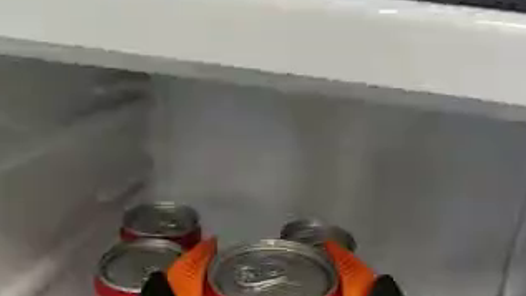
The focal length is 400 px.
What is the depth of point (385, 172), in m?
0.37
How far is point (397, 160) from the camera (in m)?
0.37
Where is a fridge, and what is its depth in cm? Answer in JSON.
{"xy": [410, 15], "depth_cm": 7.6}
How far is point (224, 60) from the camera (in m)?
0.08
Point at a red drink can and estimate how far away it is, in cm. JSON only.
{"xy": [151, 220], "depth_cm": 27.8}
